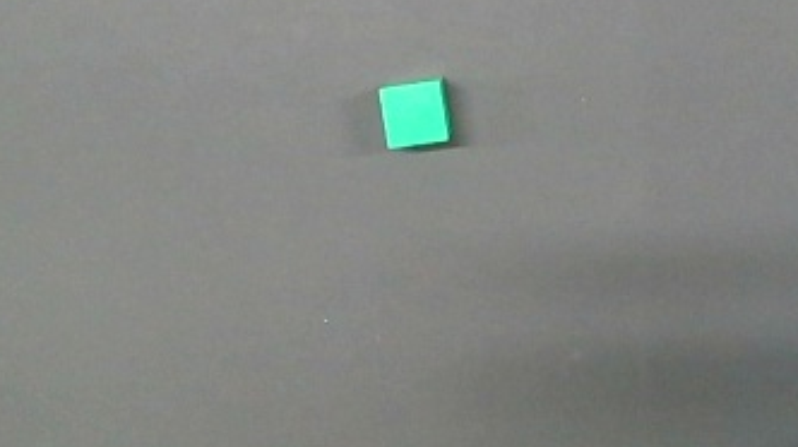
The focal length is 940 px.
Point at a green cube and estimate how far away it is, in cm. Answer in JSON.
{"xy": [417, 118], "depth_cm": 55.4}
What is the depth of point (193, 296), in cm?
58.3
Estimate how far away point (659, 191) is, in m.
0.570
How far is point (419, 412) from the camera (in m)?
0.594
